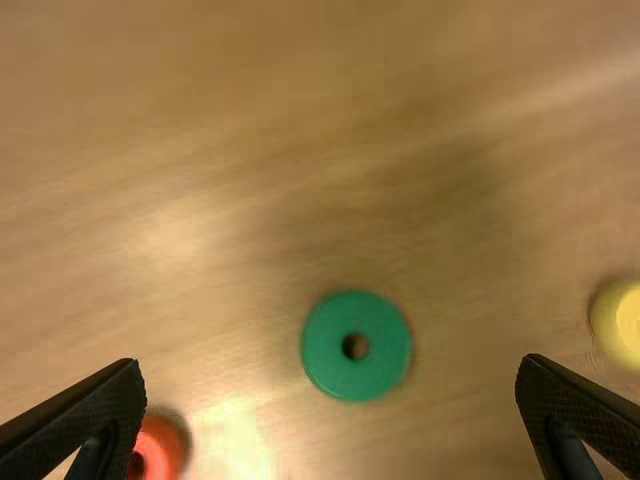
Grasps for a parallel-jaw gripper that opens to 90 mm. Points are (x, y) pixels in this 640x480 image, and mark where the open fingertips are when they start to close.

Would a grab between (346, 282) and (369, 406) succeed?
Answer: Yes

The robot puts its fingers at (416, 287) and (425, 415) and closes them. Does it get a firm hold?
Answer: No

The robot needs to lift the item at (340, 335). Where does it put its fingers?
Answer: [[292, 385], [411, 302]]

